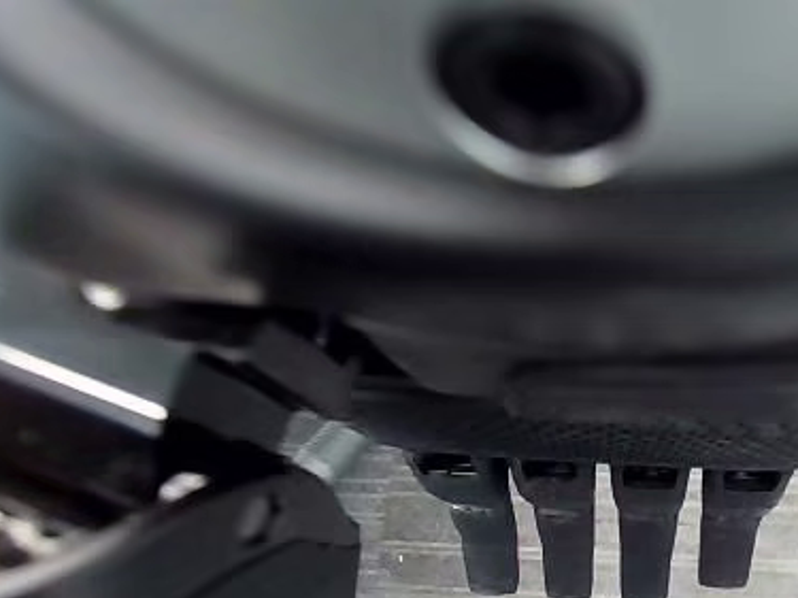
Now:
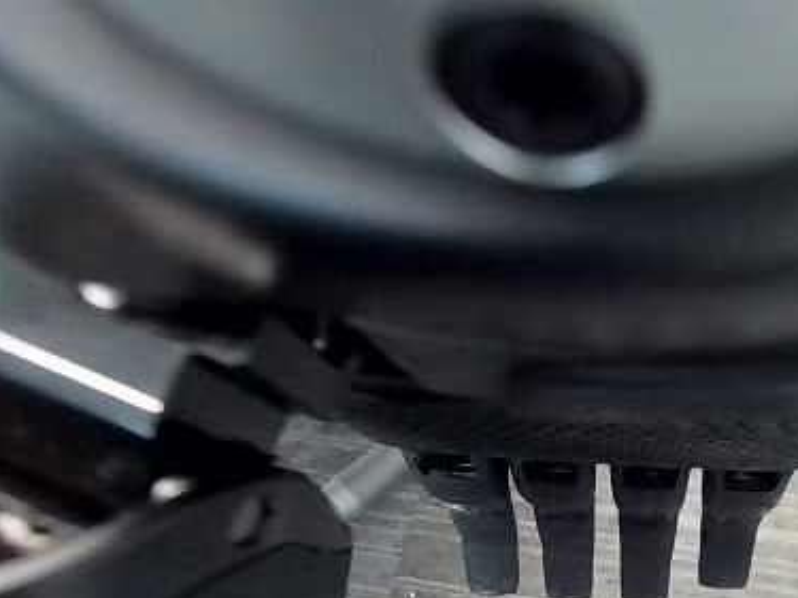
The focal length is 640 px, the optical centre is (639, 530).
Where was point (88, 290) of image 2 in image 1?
moved
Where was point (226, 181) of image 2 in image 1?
on the gripper
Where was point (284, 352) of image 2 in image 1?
on the gripper
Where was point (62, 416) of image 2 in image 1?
on the gripper
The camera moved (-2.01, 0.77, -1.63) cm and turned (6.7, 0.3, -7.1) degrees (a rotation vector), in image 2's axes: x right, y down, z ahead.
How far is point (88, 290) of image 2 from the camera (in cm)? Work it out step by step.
In image 1: it moved, so can't triangulate
Estimated depth: about 5.5 cm
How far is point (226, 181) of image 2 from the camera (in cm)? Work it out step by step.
In image 1: it moves with the camera, so can't triangulate
Estimated depth: about 4.9 cm
